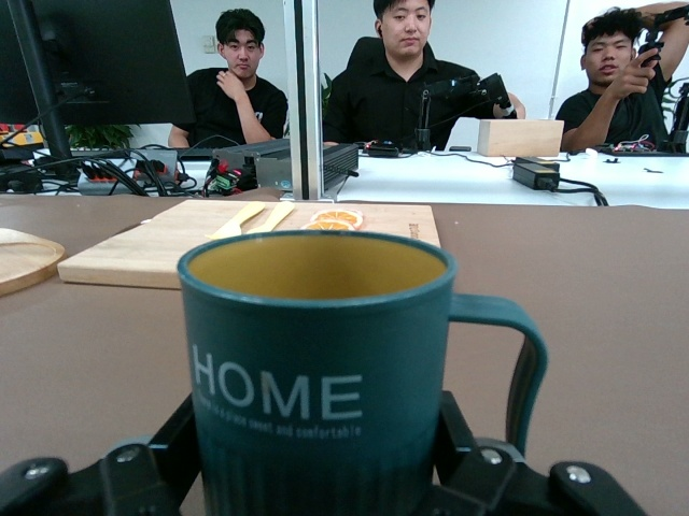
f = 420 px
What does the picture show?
A gripper is at a dark teal mug with a yellow inside, on a brown table, with three people sitting at a white desk in the background.

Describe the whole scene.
A dark teal mug printed with the word HOME stands between the black jaws of a gripper, over a brown table. Behind it is a wooden board with light-coloured utensils and orange slices on it. Further back, three people in black tops sit at a white desk with a monitor, cables and electronic equipment.

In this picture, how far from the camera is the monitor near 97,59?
roughly 87 centimeters

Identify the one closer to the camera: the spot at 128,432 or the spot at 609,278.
the spot at 128,432

